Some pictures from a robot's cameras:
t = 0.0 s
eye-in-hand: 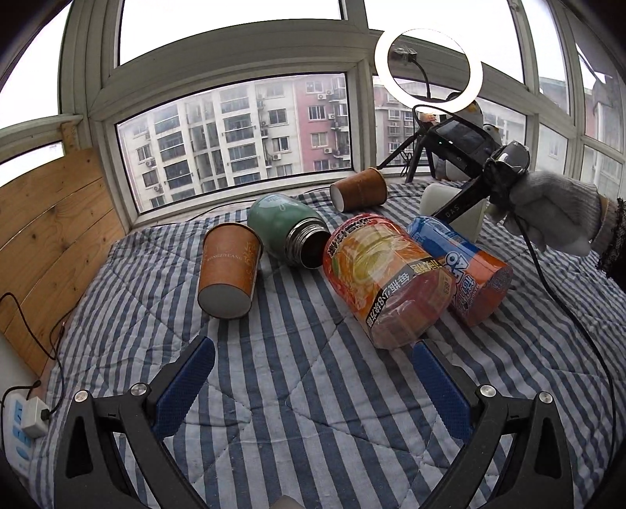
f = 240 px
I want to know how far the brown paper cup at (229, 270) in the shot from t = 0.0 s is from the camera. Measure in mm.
About 210 mm.
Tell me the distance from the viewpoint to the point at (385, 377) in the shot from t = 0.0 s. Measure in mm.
About 165 mm.
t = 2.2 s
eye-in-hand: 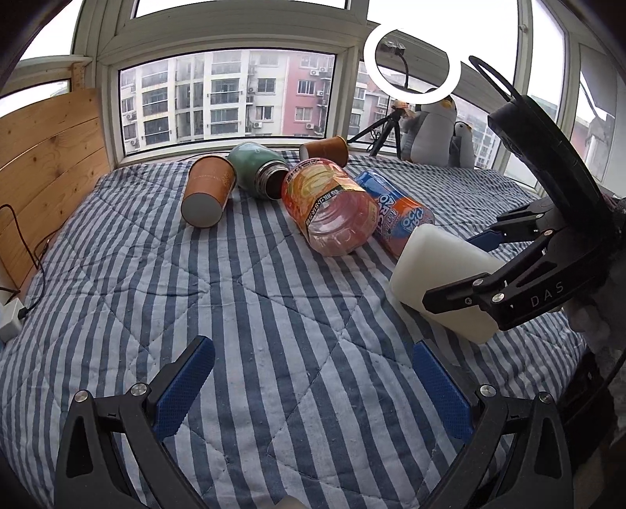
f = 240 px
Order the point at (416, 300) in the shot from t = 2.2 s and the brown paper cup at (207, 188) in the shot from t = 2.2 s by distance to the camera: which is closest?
The point at (416, 300) in the shot from t = 2.2 s.
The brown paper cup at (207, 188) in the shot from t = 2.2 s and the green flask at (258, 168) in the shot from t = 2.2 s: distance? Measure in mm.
About 86 mm.
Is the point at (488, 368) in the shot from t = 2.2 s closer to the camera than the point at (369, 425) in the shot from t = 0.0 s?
No.
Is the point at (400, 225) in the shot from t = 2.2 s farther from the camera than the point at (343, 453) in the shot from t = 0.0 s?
Yes.
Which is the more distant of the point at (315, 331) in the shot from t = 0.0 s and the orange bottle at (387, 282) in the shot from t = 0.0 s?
The point at (315, 331) in the shot from t = 0.0 s.
